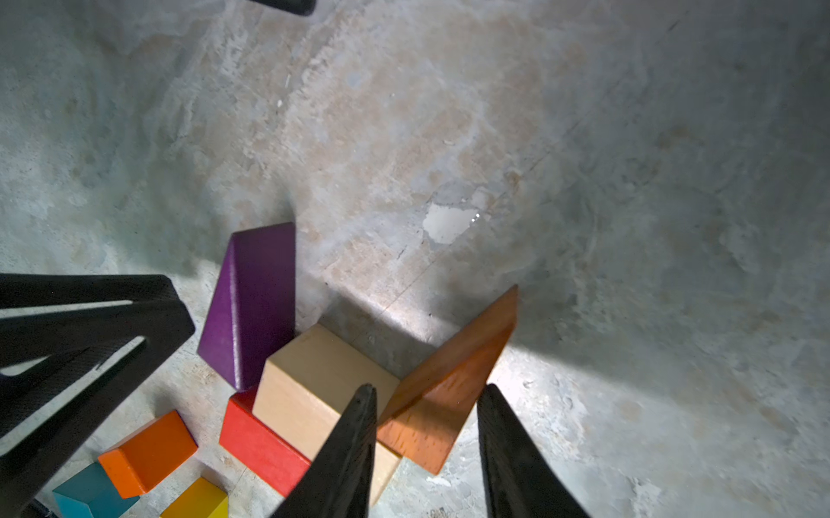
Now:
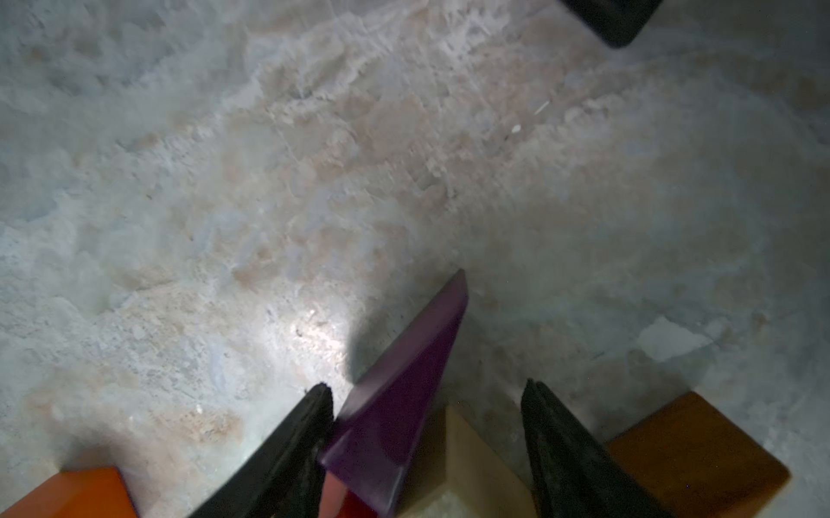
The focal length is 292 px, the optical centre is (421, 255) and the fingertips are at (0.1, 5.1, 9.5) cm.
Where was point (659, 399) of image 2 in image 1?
[462, 277]
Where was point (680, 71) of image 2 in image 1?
[358, 5]
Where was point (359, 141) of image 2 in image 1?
[207, 154]
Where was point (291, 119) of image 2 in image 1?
[174, 156]
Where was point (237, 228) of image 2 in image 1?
[175, 236]
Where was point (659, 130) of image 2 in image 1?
[363, 56]
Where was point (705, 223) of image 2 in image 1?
[429, 112]
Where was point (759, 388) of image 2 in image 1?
[545, 242]
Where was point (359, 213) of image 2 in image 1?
[224, 201]
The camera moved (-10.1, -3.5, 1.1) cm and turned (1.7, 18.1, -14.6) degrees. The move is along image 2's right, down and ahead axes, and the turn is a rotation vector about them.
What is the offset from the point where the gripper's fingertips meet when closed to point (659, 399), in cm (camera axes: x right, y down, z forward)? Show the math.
Match in image 1: (462, 277)
Lens distortion: small
Corrected for the turn = (462, 277) rotated by (-1.7, -18.1, 14.6) degrees = (362, 284)
Shift in x = 362 − 659 = -297 px
Pixels from centre = 362 − 421 = -59 px
Depth = (focal length × move right − pixels from centre × move ahead) ÷ shift = (292 × (-10.1) − (-59) × 1.1) ÷ (-297) = (-2949.2 − (-64.9)) ÷ (-297) = -2884.3 ÷ (-297) = 9.7 cm
Right of the camera ≈ 7.9 cm
Down from the camera ≈ 4.5 cm
From the fingertips = (right, down, depth) − fingertips = (7.9, 4.5, 9.7) − (0.1, 5.1, 9.5) = (7.8, -0.6, 0.2) cm
If I closed now, would that point be between the fingertips? no
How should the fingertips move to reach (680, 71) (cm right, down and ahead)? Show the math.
Match in image 1: (358, 5)
Lens distortion: small
Corrected for the turn = (358, 5) rotated by (-1.7, -18.1, 14.6) degrees = (328, -22)
Shift in x = 328 − 680 = -352 px
Pixels from centre = 328 − 421 = -93 px
Depth = (focal length × move right − pixels from centre × move ahead) ÷ shift = (292 × (-10.1) − (-93) × 1.1) ÷ (-352) = (-2949.2 − (-102.3)) ÷ (-352) = -2846.9 ÷ (-352) = 8.1 cm
Right of the camera ≈ 7.2 cm
Down from the camera ≈ -4.8 cm
From the fingertips = (right, down, depth) − fingertips = (7.2, -4.8, 8.1) − (0.1, 5.1, 9.5) = (7.1, -9.9, -1.4) cm
If I closed now, would that point be between the fingertips? no
